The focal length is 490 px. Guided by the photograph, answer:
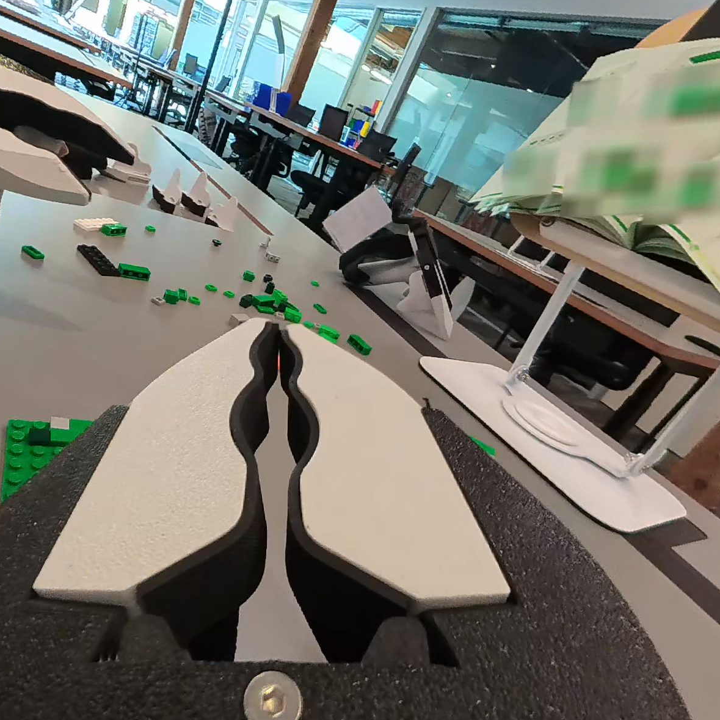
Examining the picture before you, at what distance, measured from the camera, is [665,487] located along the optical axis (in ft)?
1.74

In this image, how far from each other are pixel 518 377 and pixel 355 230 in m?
3.20

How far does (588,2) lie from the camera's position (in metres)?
4.34

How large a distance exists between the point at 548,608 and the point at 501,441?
382 millimetres

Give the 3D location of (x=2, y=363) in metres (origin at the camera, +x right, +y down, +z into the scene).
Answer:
(-0.180, 0.002, 0.220)

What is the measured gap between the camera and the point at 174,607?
62 millimetres

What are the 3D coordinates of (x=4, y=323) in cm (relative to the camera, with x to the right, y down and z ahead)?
(-20.1, -2.0, 24.7)

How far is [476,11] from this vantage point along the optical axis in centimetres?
515.3

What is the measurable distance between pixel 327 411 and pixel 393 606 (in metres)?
0.04

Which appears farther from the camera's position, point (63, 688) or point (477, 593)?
point (477, 593)

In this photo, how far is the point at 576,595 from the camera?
0.226 feet

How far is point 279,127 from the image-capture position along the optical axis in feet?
12.22

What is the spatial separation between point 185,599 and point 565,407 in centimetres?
59.9

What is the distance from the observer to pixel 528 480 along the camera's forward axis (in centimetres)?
39.3

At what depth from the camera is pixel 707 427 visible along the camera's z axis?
3461 mm

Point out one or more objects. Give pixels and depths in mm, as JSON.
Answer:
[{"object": "green plate", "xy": [34, 450], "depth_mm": 181}]
